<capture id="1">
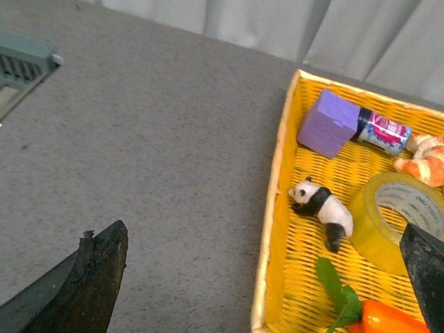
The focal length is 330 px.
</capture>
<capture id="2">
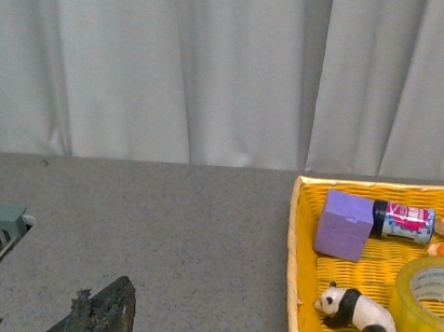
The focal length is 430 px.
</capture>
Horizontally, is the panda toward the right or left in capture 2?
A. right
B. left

A

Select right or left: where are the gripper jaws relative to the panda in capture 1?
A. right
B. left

B

